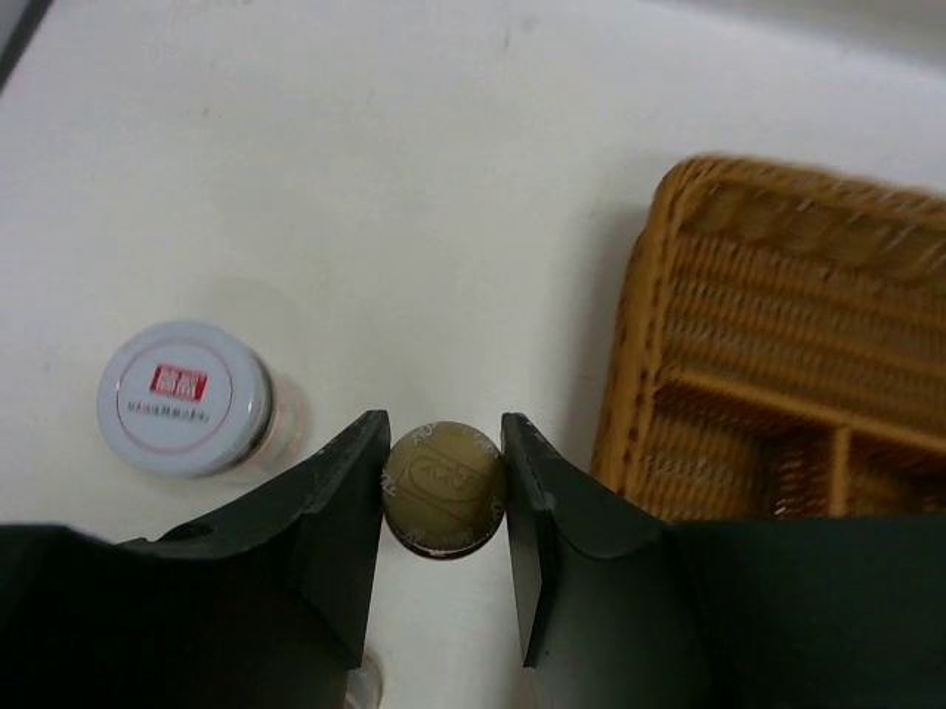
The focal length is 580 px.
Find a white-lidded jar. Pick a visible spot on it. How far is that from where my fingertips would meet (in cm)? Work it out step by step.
Where the fingertips would meet: pixel (443, 427), depth: about 14.9 cm
White-lidded jar: pixel (192, 406), depth: about 22.1 cm
Forward = object depth - fingertip depth = 22.1 - 14.9 = 7.2 cm
Right of the fingertips: about -9.9 cm
Down from the fingertips: about 0.0 cm
Total distance = sqrt(forward^2 + right^2 + down^2) = sqrt(7.2^2 + (-9.9)^2 + 0.0^2) = 12.2 cm
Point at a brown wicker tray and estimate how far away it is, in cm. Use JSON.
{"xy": [800, 412], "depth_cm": 26.5}
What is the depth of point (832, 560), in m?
0.032
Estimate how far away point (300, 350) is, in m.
0.324
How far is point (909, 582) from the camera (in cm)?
3.1
